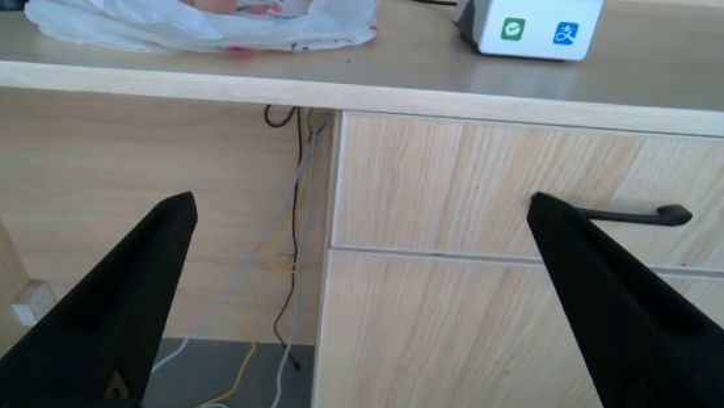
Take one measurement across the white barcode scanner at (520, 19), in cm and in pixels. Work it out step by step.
Physical span ≈ 12.3 cm
Endpoints: (457, 19), (597, 19)
Span in the image = 597 - 457 = 140 px
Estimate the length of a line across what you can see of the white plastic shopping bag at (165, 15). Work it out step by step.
Physical span ≈ 29.8 cm
Endpoints: (28, 15), (374, 15)
Span in the image = 374 - 28 = 346 px
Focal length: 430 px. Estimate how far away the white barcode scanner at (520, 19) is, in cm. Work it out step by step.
Depth = focal length · physical span / span in the image = 430 · 12.3 / 140 = 37.8 cm
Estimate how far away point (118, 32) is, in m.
0.33
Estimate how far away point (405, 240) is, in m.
0.39
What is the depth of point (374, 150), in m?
0.34
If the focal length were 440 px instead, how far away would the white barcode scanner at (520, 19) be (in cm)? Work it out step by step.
Depth = focal length · physical span / span in the image = 440 · 12.3 / 140 = 38.7 cm
